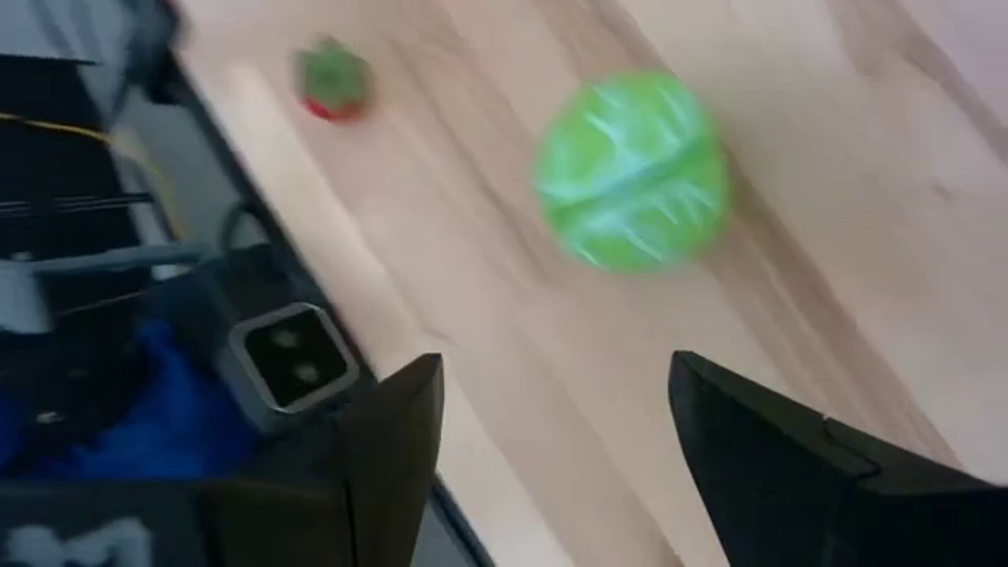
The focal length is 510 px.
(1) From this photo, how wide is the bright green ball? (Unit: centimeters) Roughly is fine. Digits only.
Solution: 5
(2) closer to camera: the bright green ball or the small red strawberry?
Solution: bright green ball
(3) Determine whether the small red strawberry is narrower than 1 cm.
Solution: nope
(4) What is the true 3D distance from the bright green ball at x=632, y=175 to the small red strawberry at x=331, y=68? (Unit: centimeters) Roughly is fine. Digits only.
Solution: 14
